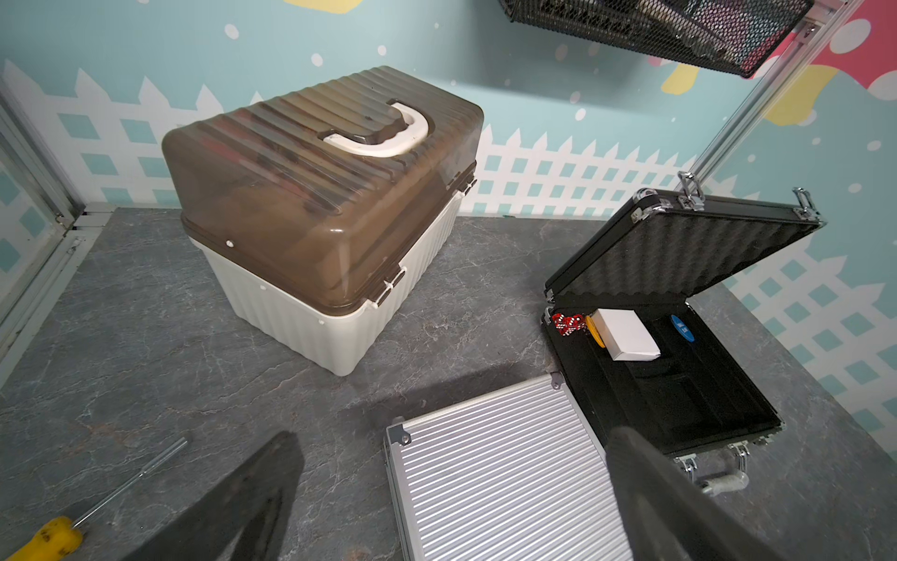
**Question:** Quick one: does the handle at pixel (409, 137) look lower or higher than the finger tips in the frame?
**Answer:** Higher.

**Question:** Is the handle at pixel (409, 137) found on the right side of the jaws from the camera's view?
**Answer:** No.

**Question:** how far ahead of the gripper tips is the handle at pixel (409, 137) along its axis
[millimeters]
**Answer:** 285 millimeters.

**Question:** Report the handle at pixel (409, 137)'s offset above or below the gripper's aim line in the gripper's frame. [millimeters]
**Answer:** Up: 58 millimeters.

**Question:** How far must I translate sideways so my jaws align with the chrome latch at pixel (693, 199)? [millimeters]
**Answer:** Right: 242 millimeters.

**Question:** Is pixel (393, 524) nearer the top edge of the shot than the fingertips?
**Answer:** No.

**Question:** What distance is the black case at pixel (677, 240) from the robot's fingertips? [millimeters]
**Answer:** 401 millimeters.

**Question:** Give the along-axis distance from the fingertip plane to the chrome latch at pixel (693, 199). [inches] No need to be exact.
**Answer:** 10 inches.

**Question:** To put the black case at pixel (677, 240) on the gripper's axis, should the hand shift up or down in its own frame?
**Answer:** Down.

